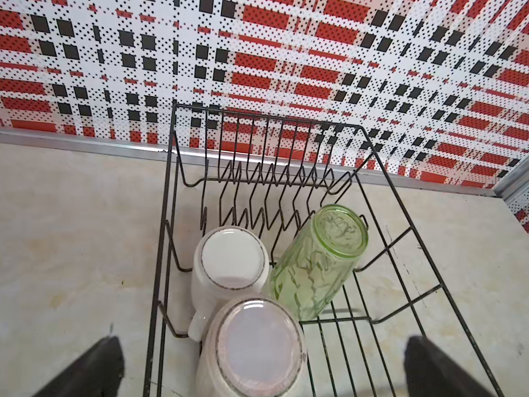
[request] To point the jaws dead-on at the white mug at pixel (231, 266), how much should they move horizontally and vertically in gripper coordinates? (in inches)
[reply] 1 to the left / 5 down
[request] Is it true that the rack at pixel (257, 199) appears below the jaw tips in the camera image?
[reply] no
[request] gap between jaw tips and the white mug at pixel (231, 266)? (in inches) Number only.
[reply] 9
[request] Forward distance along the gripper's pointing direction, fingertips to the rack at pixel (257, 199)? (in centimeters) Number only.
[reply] 40
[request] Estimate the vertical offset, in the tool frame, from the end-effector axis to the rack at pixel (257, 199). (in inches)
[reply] 7 down
